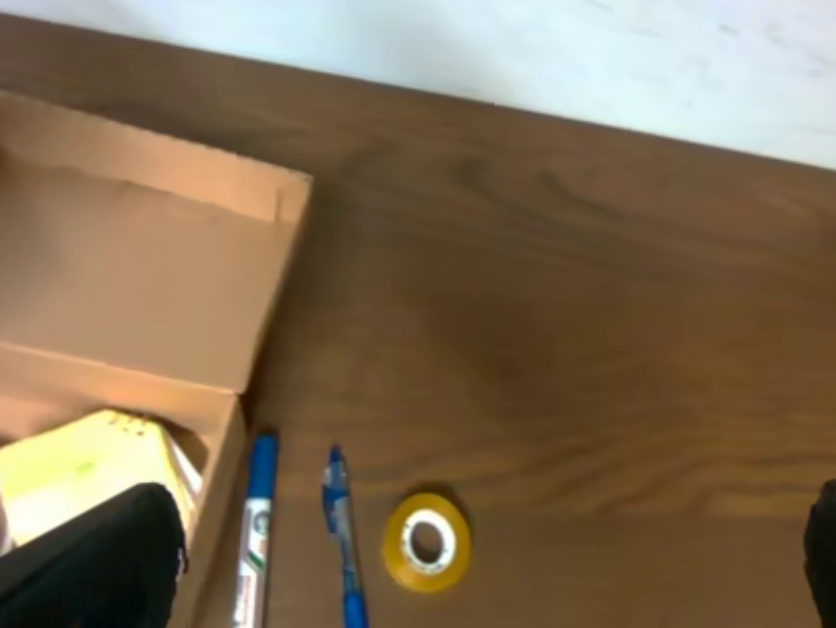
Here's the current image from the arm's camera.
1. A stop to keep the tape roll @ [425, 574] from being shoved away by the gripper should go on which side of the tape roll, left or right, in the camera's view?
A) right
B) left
B
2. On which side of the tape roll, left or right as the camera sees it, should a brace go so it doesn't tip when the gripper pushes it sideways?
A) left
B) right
A
